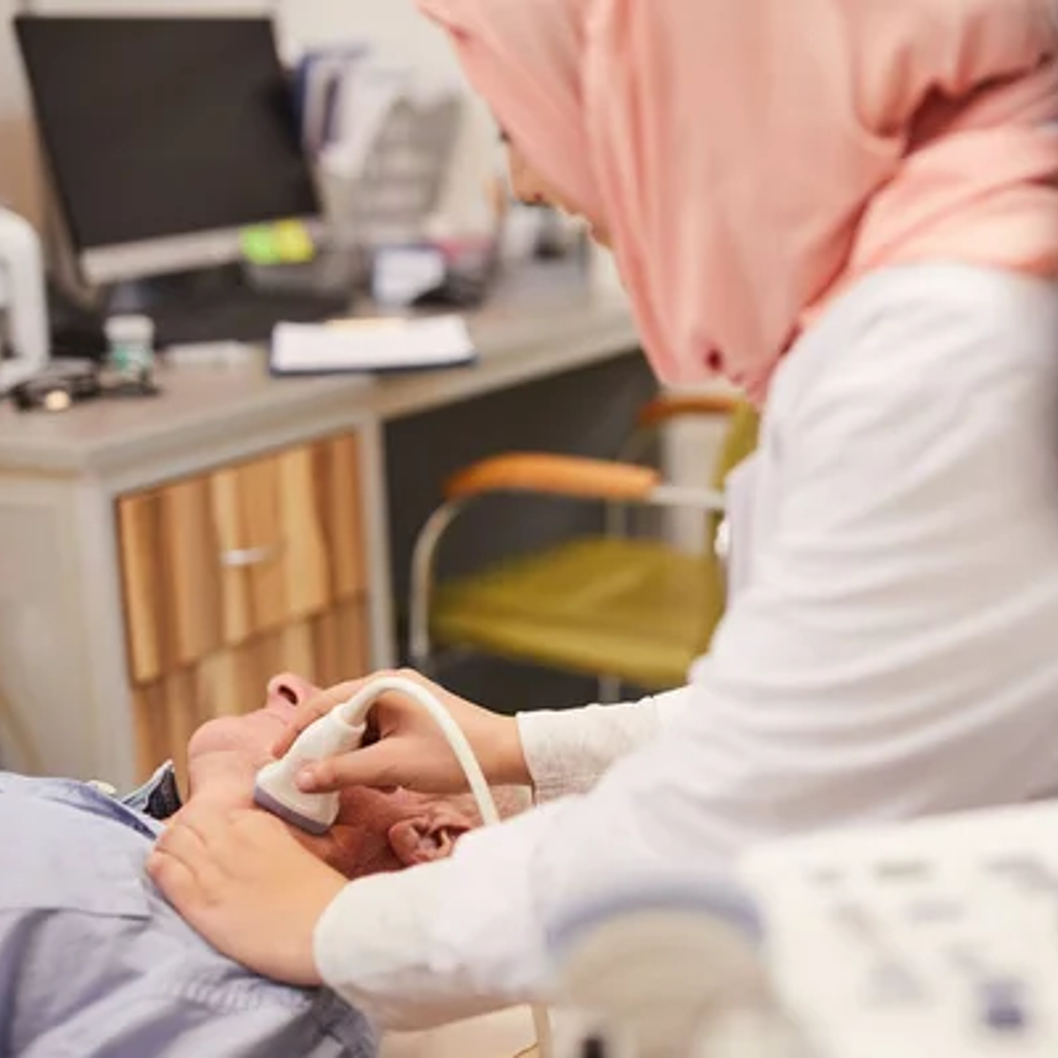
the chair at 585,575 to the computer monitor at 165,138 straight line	0.97 m.
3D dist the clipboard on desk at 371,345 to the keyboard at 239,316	0.33 m.
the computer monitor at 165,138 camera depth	4.67 m.
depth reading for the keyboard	4.65 m.
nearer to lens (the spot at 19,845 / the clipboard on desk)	The spot at 19,845.
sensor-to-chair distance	4.82 m.
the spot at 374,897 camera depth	2.72 m.
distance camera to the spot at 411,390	4.38 m.
